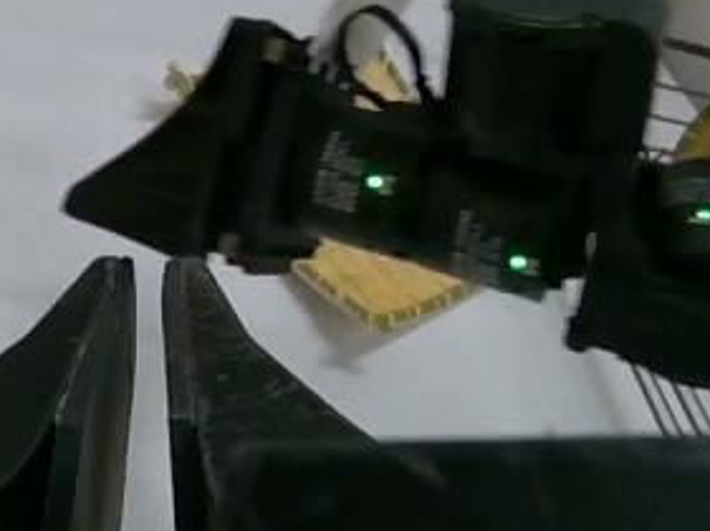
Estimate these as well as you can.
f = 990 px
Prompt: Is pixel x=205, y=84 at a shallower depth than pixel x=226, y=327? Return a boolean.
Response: false

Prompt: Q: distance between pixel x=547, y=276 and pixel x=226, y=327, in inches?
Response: 10.5 inches

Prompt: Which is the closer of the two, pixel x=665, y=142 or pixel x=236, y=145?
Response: pixel x=236, y=145

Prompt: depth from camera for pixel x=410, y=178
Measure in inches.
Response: 14.8 inches

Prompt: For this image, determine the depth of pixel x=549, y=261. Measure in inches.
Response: 14.3 inches

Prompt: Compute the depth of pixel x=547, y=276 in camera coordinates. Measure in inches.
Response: 14.4 inches

